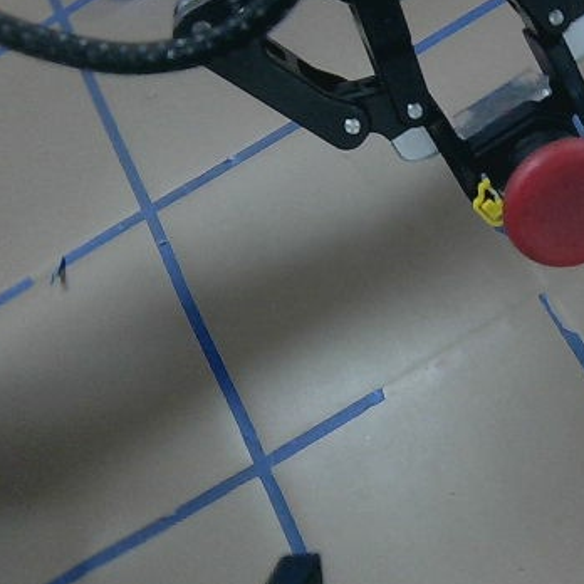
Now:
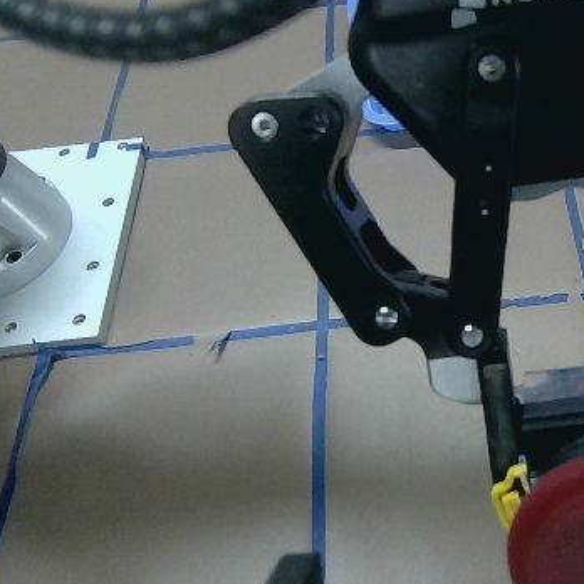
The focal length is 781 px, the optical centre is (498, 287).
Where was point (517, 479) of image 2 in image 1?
moved
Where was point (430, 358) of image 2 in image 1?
moved
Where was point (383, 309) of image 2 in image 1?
moved
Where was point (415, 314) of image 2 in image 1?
moved
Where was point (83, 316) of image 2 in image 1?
out of view
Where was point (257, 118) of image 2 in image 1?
moved
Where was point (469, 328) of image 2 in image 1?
moved
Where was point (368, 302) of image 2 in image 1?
moved
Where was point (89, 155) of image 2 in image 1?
out of view
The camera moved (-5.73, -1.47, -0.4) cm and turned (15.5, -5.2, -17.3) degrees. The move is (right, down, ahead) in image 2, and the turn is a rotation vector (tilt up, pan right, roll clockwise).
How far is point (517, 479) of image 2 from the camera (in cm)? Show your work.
In image 1: it moved, so can't triangulate
Depth by eye ~ 18.6 cm
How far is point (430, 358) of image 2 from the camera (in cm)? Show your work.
In image 1: it moved, so can't triangulate
Depth by eye ~ 18.6 cm
